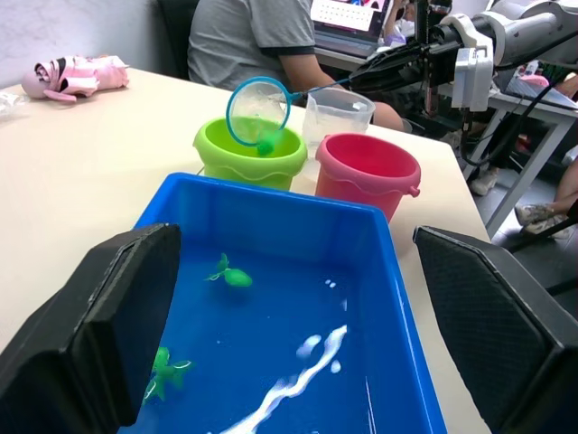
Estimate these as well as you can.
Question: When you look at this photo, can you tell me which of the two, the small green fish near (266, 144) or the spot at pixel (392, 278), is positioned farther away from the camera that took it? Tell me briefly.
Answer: The small green fish near (266, 144), by depth.

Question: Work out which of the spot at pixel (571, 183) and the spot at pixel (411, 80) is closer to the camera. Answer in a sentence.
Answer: The spot at pixel (411, 80) is closest.

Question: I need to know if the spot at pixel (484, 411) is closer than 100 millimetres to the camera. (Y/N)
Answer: Y.

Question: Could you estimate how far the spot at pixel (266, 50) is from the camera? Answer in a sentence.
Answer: That's 909 millimetres.

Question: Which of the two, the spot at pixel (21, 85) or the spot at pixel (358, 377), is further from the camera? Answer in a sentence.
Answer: It would be the spot at pixel (21, 85).

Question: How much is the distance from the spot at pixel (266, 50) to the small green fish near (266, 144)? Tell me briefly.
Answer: Close to 641 millimetres.

